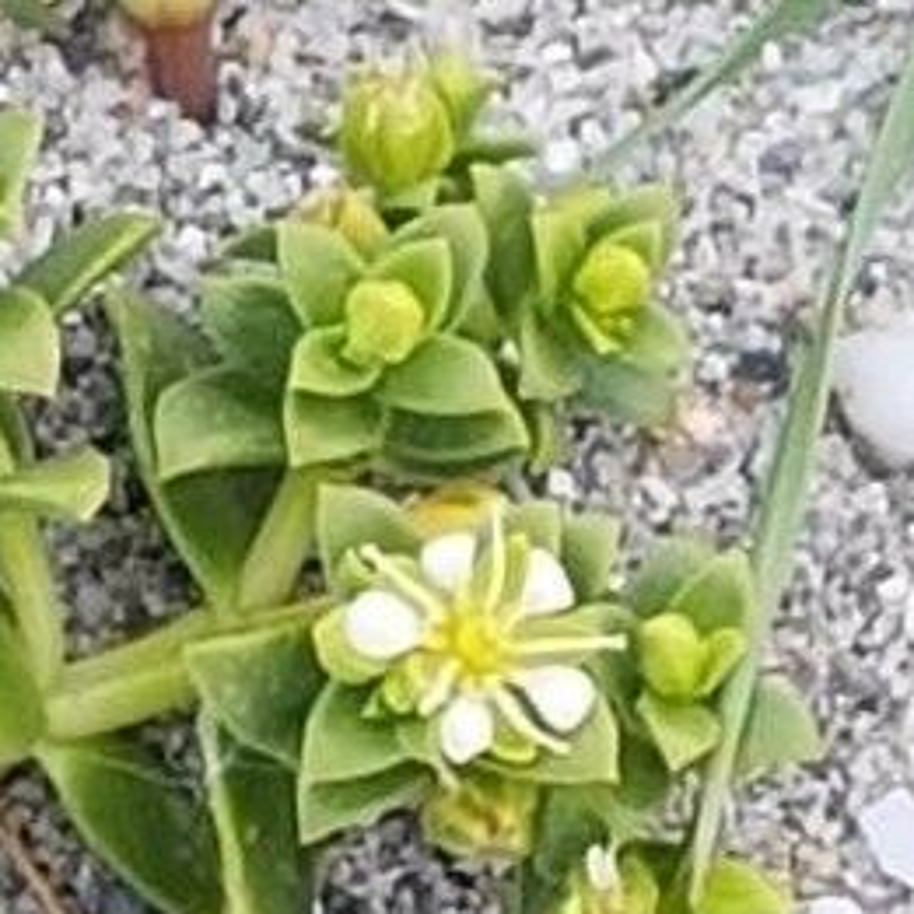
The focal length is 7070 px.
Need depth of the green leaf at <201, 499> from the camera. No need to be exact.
Approx. 30 cm
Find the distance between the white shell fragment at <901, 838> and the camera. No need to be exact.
Approx. 31 cm
